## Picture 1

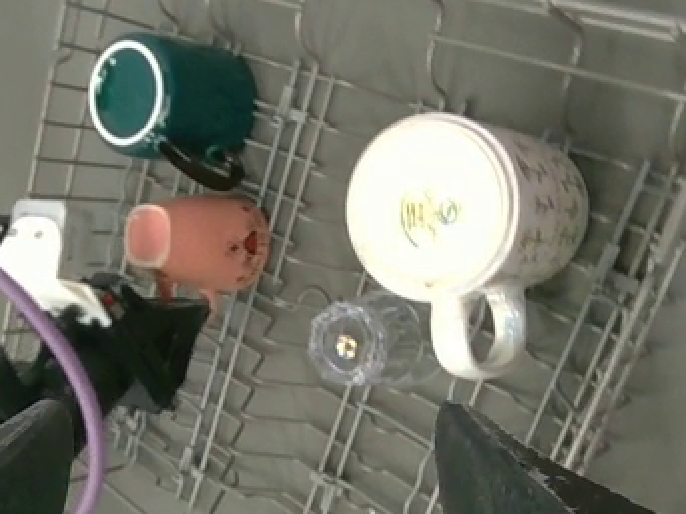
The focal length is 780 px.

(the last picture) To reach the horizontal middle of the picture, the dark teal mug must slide right.
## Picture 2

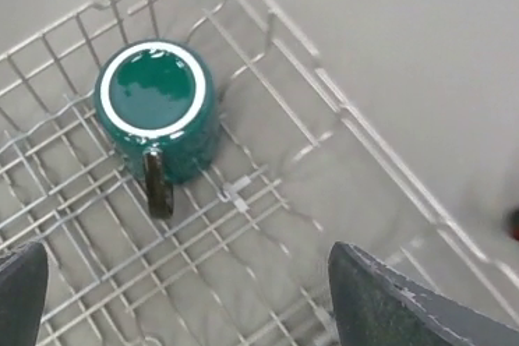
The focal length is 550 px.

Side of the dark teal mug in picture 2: left.
